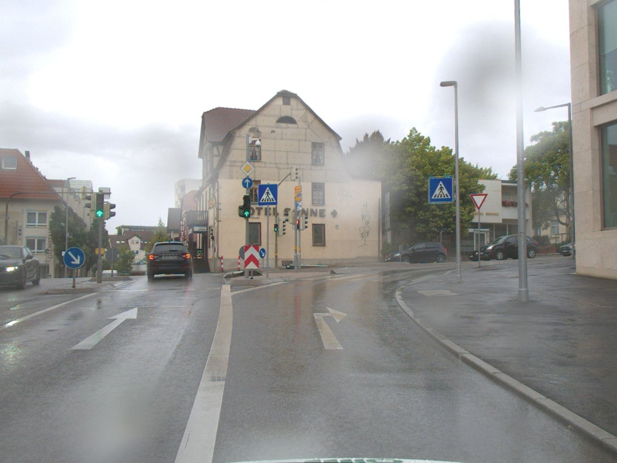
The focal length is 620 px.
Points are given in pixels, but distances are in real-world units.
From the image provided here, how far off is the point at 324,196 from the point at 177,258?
25.0m

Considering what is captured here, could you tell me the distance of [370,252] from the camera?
161ft

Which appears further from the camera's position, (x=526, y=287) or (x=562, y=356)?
(x=526, y=287)

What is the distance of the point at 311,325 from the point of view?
2115 centimetres

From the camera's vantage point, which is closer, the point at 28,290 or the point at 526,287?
the point at 526,287

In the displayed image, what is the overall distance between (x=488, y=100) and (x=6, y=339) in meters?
15.1

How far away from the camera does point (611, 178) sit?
19787 millimetres

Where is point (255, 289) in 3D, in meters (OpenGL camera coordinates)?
(-1.51, -1.59, -17.90)

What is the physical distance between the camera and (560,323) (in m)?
10.3

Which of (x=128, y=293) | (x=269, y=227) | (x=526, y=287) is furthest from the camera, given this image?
(x=269, y=227)

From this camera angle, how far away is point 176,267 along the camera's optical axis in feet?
80.6

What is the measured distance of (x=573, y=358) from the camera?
24.4ft

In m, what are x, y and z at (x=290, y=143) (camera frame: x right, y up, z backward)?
(-1.42, 6.47, -47.87)

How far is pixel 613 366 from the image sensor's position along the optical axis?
23.1 feet

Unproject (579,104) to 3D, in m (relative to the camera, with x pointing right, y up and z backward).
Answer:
(8.89, 3.97, -20.26)

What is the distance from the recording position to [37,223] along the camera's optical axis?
227ft

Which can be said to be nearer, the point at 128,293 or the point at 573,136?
the point at 128,293

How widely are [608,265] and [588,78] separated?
577 centimetres

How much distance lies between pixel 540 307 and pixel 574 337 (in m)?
3.45

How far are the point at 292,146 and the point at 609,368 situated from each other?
41.9m

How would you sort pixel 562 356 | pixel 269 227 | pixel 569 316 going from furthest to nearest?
pixel 269 227, pixel 569 316, pixel 562 356

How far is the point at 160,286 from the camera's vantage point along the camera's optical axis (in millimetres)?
20906

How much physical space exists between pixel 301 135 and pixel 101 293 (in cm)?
3229
